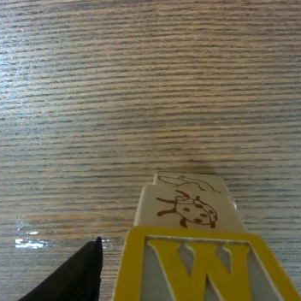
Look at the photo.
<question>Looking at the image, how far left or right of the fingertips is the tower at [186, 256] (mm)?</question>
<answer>right: 6 mm</answer>
